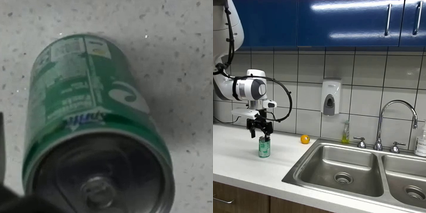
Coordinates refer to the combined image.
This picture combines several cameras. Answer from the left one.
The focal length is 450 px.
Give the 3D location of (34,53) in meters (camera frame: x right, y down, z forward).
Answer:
(-0.040, -0.030, 0.249)

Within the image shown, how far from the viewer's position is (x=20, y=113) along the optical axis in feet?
0.87

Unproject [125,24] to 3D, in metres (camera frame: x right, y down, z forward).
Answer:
(0.010, -0.045, 0.250)

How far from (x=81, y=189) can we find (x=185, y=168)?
148 mm

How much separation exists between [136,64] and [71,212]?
11.5 centimetres

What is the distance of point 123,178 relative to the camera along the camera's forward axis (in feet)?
0.55

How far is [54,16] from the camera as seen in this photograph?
24.1cm

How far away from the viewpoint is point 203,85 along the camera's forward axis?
27.6 cm

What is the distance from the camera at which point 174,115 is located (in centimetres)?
28.3

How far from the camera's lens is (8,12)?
235 mm

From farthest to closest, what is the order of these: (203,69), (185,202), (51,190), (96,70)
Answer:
1. (185,202)
2. (203,69)
3. (96,70)
4. (51,190)

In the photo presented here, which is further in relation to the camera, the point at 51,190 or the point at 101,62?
the point at 101,62

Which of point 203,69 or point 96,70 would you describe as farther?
point 203,69

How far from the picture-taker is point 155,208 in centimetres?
17.6

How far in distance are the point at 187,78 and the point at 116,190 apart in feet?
0.40

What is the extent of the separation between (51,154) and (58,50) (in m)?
0.08

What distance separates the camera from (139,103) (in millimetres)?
186

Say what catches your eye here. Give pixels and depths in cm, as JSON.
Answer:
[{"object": "can", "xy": [81, 83], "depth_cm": 18.6}]
